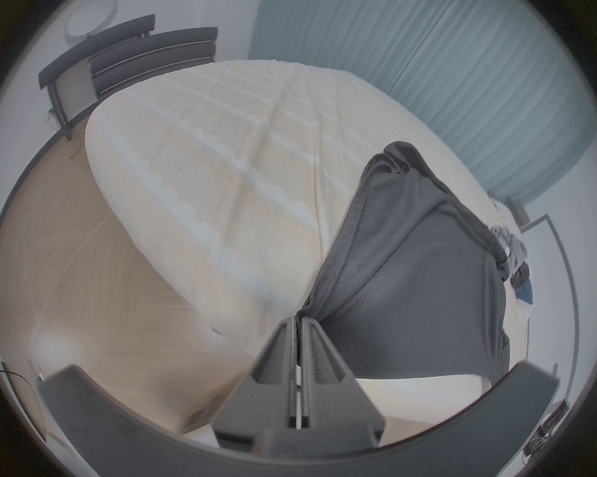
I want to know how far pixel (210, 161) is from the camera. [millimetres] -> It's about 143 millimeters away.
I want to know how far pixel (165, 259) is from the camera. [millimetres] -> It's about 110 millimeters away.
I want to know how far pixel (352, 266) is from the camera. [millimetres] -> It's about 135 millimeters away.
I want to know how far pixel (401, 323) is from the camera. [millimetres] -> It's about 134 millimeters away.
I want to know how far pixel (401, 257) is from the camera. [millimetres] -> It's about 159 millimeters away.
